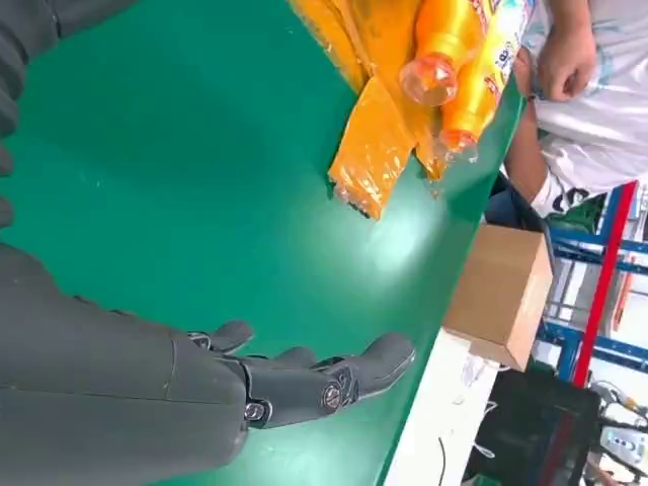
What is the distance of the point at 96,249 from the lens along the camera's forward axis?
26.9cm

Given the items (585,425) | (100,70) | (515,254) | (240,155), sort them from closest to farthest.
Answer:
1. (100,70)
2. (240,155)
3. (515,254)
4. (585,425)

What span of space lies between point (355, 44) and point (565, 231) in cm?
224.5

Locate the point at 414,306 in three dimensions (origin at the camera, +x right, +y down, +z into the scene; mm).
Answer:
(137, 96, 670)

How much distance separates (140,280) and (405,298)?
16.59 inches

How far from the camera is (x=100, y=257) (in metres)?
0.273

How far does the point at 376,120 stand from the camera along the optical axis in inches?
18.77

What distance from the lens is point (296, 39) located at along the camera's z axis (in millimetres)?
375

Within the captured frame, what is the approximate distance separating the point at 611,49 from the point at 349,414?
0.714 metres

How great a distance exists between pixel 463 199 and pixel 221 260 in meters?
0.494

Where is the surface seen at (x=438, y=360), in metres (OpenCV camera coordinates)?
(0.201, 0.208, 0.773)

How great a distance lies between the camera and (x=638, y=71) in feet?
2.354

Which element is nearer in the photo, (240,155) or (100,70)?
(100,70)

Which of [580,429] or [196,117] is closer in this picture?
[196,117]

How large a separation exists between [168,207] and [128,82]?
0.085 meters

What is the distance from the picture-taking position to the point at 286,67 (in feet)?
1.220

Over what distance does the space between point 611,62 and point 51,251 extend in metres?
0.853

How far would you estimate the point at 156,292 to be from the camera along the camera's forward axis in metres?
0.310

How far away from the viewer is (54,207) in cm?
24.5

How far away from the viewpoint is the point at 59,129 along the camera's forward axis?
0.239 m

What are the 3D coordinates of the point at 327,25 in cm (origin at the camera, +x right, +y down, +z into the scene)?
(0.3, -19.7, 39.6)

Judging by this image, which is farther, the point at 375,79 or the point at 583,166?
the point at 583,166

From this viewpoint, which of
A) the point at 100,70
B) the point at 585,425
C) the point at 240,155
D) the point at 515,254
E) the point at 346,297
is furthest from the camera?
the point at 585,425
